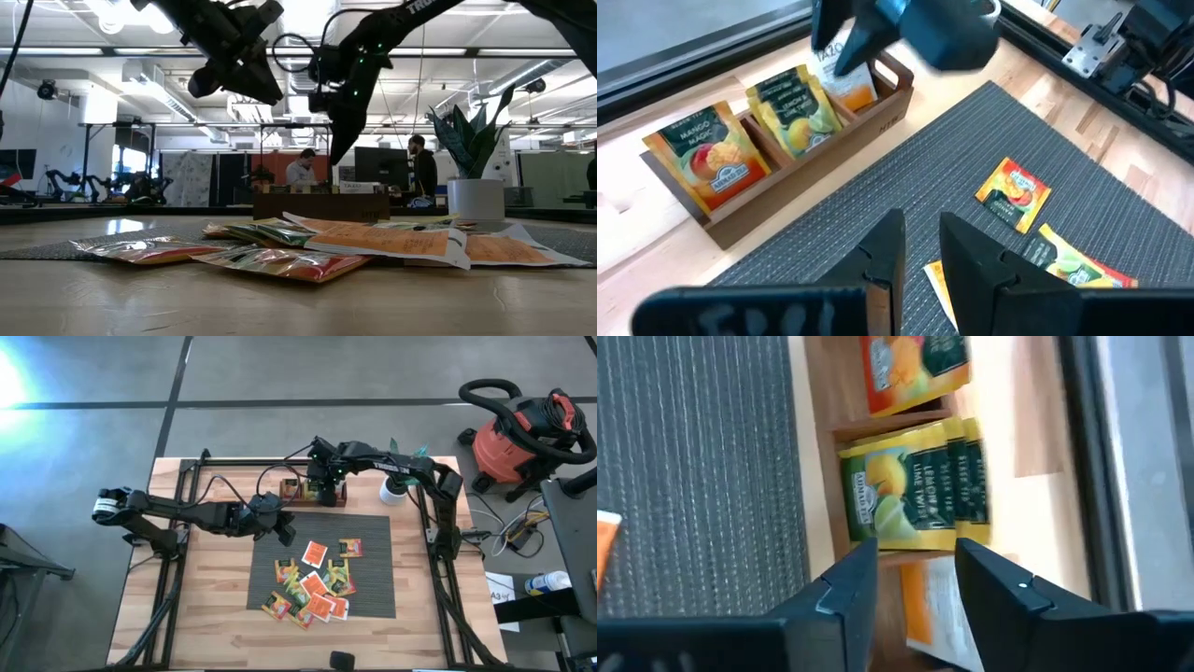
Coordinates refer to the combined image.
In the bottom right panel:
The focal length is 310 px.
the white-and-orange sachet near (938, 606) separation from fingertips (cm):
9.1
